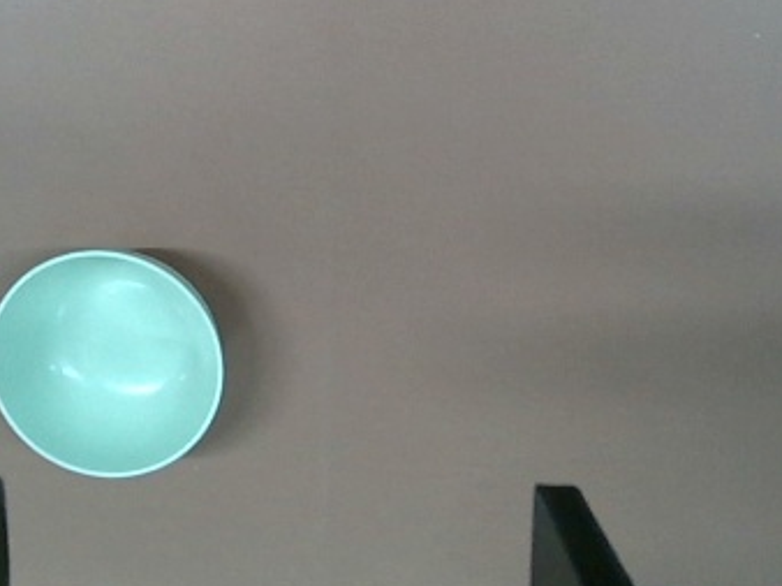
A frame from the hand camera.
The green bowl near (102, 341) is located 41.9 cm from the end effector's fingertips.
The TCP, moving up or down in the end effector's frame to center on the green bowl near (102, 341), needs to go 8.8 cm down.
